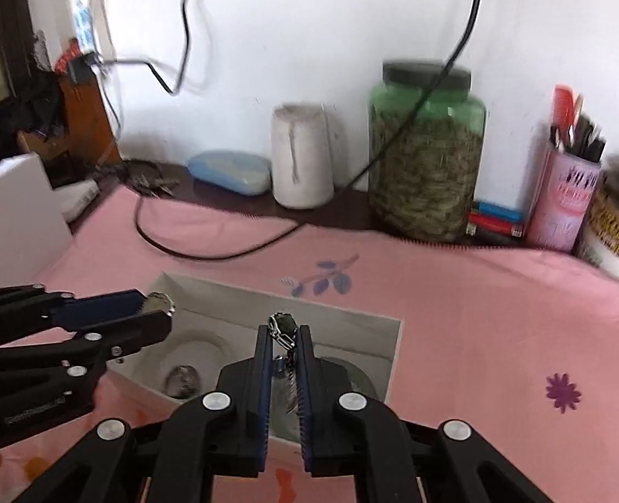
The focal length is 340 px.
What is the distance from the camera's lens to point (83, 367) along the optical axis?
0.355 ft

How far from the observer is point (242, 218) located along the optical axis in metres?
0.377

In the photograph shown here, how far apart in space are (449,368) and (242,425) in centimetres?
19.3

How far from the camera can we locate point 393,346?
0.211m

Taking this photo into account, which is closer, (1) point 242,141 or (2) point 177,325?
(2) point 177,325

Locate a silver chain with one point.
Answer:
(282,328)

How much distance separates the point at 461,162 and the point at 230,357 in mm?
250

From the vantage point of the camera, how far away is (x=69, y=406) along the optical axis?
3.53 inches

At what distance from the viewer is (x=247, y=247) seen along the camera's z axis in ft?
1.111

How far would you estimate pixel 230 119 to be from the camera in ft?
1.473

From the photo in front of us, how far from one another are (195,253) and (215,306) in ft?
0.344

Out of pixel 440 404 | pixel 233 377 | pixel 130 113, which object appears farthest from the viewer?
pixel 130 113

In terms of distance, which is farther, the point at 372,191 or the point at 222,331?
the point at 372,191

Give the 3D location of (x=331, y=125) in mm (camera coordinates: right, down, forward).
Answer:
(29, -155, 393)

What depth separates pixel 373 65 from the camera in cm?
32.5

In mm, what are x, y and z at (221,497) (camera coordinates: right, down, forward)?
(-49, 146, 155)

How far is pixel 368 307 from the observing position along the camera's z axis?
0.272m

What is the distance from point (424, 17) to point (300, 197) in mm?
250
